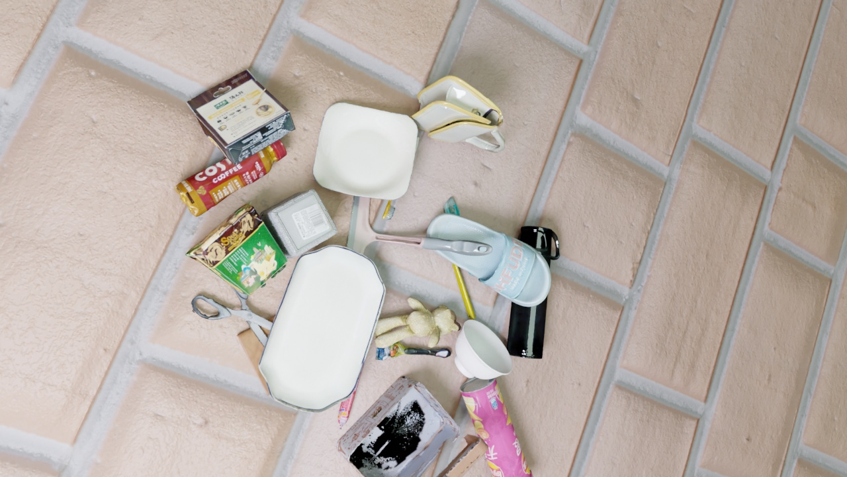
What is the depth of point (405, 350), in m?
1.06
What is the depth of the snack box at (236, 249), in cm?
92.4
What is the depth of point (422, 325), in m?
1.02
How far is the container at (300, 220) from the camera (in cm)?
95.8
